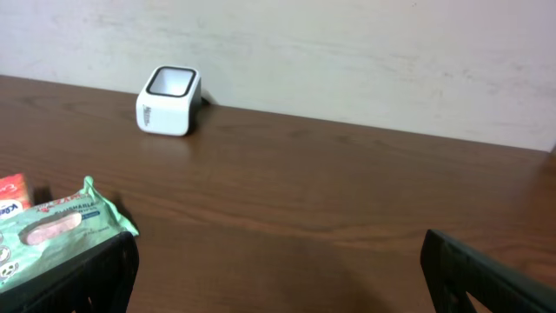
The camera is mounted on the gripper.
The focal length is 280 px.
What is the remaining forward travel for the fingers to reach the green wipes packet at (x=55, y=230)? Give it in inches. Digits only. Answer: 4.9
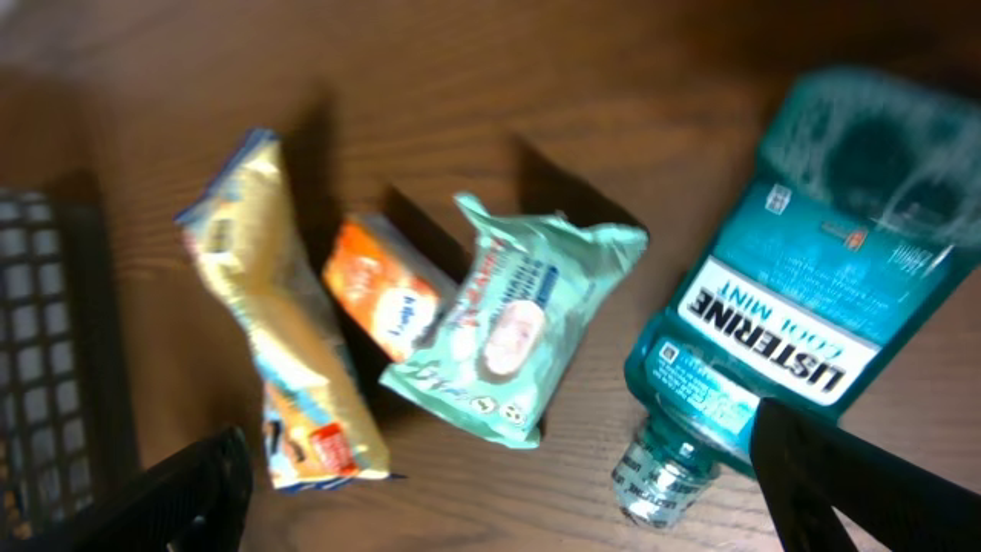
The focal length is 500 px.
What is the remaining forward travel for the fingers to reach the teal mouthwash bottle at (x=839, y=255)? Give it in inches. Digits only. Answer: 2.9
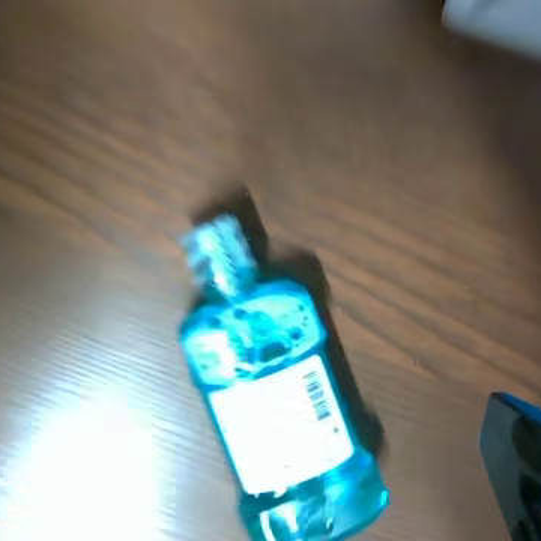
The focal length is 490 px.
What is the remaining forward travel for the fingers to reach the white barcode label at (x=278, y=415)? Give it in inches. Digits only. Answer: 4.5
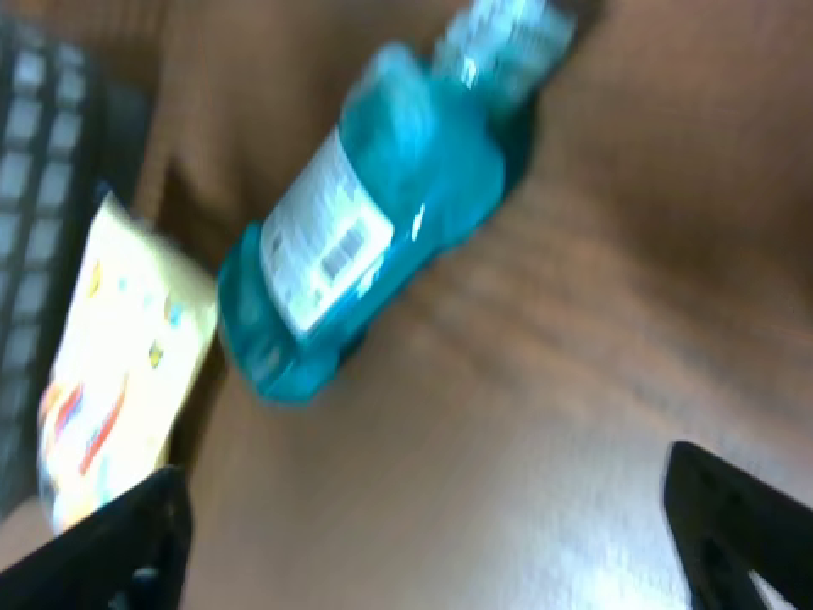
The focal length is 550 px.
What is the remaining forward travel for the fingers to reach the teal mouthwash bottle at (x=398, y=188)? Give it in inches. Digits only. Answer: 4.1
